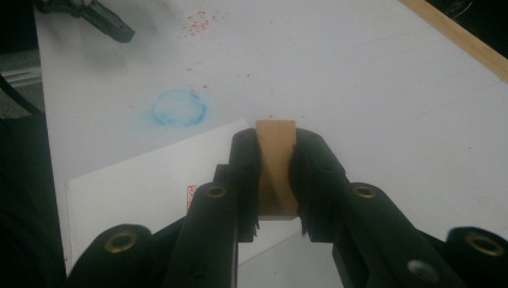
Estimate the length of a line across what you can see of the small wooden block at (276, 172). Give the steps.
Real size ≈ 3.9 cm
Endpoints: (276, 120), (277, 219)
Size in pixels = √((277 − 276)² + (219 − 120)²) = 99 px
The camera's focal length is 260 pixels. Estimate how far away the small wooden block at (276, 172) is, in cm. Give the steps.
Distance from the camera = focal length × real size ÷ size in pixels = 260 × 3.9 ÷ 99 = 10.2 cm
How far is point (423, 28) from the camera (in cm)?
37.5
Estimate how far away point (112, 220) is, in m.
0.18
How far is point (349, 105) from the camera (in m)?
0.27
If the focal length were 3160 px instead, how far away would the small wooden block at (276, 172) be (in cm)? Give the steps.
Distance from the camera = focal length × real size ÷ size in pixels = 3160 × 3.9 ÷ 99 = 124.5 cm
